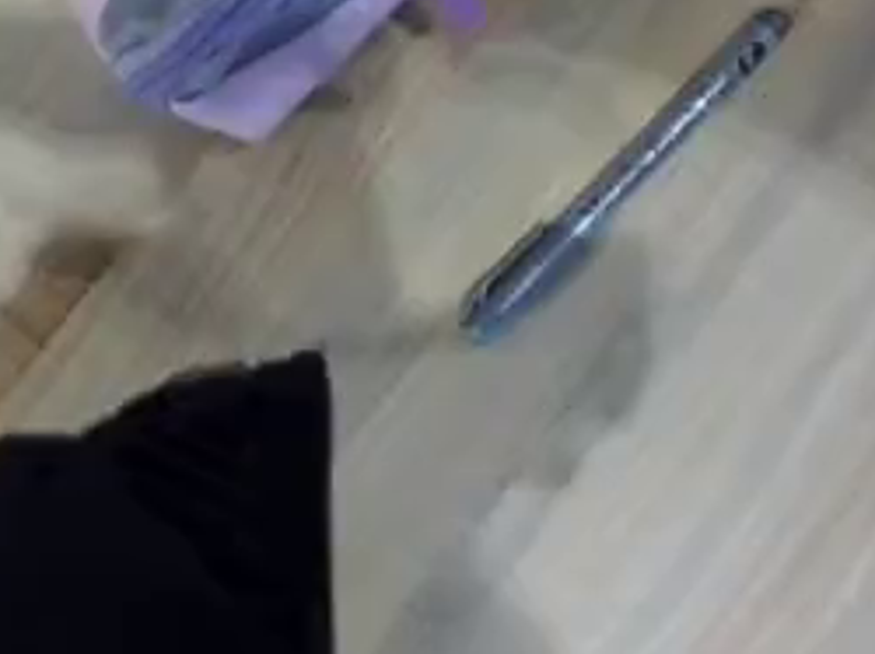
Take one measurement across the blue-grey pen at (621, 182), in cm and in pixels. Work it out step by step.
Physical size: about 14.4 cm
Edge pixels: (469, 335), (790, 14)
Apparent size = sqrt((790 - 469)^2 + (335 - 14)^2) = 454 px
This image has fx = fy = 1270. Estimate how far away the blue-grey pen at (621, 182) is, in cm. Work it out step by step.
Distance from the camera = focal length * physical size / apparent size = 1270 * 14.4 / 454 = 40.3 cm
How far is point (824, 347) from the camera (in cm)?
42.0
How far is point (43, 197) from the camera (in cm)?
37.2
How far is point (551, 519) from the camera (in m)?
0.41
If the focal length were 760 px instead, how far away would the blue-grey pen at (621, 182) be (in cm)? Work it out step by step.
Distance from the camera = focal length * physical size / apparent size = 760 * 14.4 / 454 = 24.1 cm
